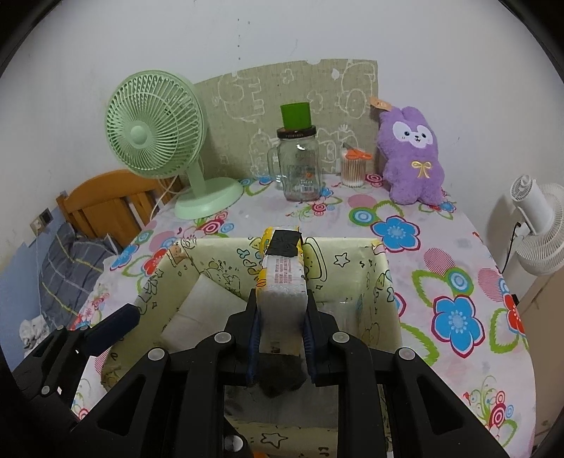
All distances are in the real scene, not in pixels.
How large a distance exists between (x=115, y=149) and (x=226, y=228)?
292 mm

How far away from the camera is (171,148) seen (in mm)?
307

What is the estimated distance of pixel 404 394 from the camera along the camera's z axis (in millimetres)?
47

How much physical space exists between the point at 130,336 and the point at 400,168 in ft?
1.507

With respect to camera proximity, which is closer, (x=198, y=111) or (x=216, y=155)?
(x=198, y=111)

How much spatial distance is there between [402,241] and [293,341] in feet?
0.871

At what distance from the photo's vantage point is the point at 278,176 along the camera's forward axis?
0.536 meters

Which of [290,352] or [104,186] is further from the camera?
[104,186]

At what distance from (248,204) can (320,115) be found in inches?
10.37

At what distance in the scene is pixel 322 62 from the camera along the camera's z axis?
344 mm

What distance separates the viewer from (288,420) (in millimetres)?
140

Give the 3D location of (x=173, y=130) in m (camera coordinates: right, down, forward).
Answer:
(-0.173, -0.180, 0.288)

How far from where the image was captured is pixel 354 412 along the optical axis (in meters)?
0.043

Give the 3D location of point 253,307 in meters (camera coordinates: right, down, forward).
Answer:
(-0.013, 0.031, 0.099)

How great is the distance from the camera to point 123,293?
0.961ft

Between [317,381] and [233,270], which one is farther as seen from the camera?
[233,270]

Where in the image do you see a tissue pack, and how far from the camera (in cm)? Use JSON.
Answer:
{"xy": [282, 278], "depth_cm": 9.9}

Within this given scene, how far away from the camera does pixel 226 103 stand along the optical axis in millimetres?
439
